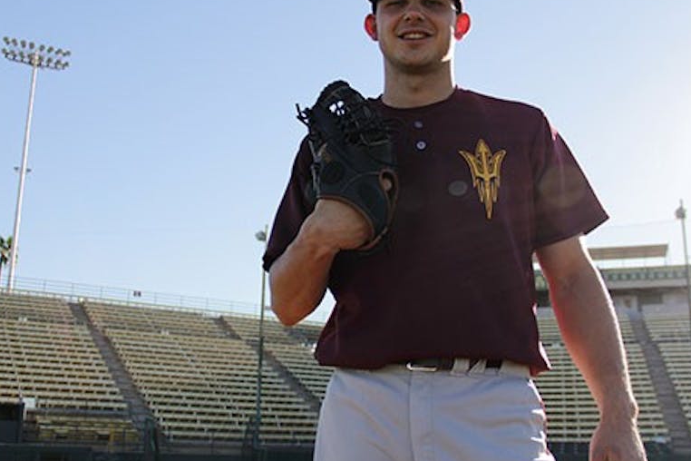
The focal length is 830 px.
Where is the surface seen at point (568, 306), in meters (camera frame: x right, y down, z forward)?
(0.58, 0.20, 2.19)

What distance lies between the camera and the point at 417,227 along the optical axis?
2.05 meters

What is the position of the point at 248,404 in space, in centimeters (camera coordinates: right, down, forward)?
(-353, 635, 3056)

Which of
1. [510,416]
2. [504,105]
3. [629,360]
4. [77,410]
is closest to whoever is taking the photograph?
[510,416]

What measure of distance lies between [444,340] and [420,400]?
5.8 inches

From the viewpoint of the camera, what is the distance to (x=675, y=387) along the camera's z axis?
33.5 metres

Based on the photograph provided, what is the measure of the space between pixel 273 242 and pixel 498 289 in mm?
620

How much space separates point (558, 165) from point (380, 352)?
742mm

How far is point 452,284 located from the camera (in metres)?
1.98

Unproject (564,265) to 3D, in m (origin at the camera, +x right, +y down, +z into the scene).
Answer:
(0.58, 0.09, 2.21)

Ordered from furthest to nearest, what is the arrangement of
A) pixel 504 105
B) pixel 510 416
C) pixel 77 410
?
pixel 77 410 > pixel 504 105 > pixel 510 416

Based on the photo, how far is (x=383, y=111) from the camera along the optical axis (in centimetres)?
225

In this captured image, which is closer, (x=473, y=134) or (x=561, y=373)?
(x=473, y=134)

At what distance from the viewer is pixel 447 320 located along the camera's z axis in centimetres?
194

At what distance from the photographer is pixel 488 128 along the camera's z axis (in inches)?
86.4

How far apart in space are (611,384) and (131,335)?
3286cm

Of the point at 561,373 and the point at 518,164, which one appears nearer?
the point at 518,164

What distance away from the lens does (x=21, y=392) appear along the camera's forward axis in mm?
26037

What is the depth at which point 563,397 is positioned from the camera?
3310cm

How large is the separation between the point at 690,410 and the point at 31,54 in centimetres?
3466

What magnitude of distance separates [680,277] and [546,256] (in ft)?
152

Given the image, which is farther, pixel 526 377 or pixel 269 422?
pixel 269 422

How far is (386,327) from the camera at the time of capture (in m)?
1.97
